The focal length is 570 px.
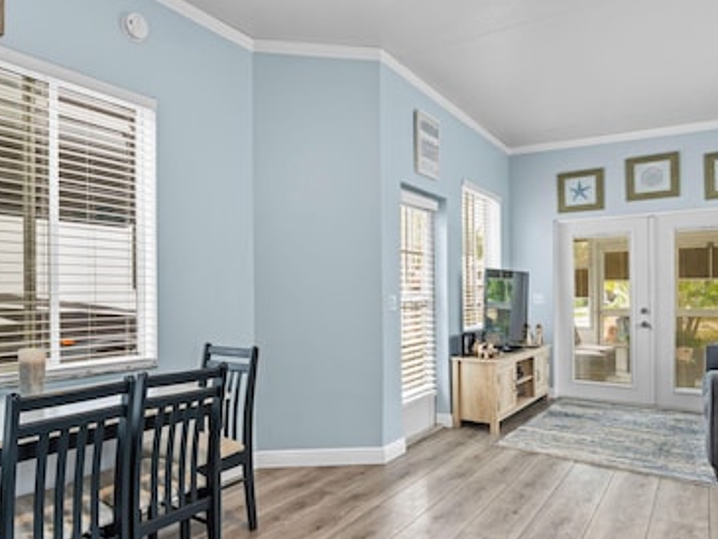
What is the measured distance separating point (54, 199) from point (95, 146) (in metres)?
0.37

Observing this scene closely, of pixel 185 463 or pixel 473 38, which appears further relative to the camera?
pixel 473 38

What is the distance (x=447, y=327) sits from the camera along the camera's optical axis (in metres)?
4.98

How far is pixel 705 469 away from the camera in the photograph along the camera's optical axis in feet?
13.0

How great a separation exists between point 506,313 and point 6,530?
15.6ft

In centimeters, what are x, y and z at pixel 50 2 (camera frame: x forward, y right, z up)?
(250, -140, 120)

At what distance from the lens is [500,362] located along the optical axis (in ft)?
16.0

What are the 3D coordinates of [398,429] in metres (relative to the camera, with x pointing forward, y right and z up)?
(4.07, 0.27, -1.16)

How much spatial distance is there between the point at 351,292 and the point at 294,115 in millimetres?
1227

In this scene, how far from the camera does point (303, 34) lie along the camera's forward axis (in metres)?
3.68

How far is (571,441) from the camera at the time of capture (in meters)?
4.60

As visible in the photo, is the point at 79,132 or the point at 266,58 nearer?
the point at 79,132

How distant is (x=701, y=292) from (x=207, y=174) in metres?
5.07

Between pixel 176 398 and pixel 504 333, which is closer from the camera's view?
pixel 176 398

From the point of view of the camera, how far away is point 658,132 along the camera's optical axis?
6.17 m

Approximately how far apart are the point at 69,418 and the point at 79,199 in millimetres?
1402

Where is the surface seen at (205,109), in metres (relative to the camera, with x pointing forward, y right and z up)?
(3.32, -0.92, 0.94)

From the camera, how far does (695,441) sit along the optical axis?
15.5 ft

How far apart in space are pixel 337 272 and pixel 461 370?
1.72 m

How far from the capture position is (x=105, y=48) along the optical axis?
8.96ft

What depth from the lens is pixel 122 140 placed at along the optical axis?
284 cm

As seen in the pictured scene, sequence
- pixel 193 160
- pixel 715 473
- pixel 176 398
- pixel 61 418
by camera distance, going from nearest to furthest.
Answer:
pixel 61 418
pixel 176 398
pixel 193 160
pixel 715 473

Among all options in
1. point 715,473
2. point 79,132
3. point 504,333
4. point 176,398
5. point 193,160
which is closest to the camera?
point 176,398
